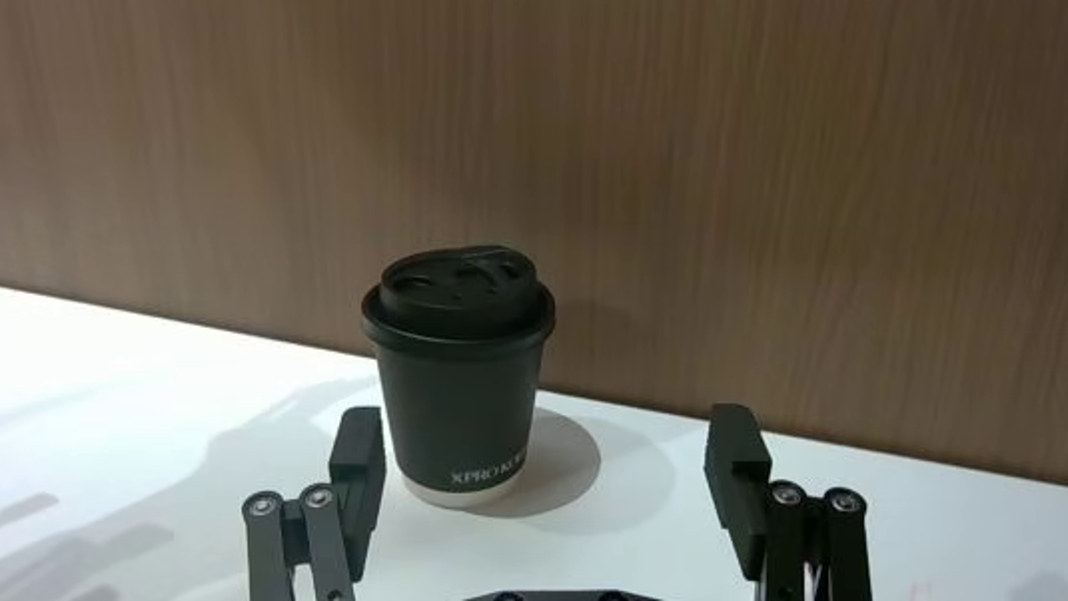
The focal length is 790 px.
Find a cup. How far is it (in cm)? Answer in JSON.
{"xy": [460, 322], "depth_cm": 33.2}
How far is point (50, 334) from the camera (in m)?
0.538
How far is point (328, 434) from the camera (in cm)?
43.2
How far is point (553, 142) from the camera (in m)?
0.422
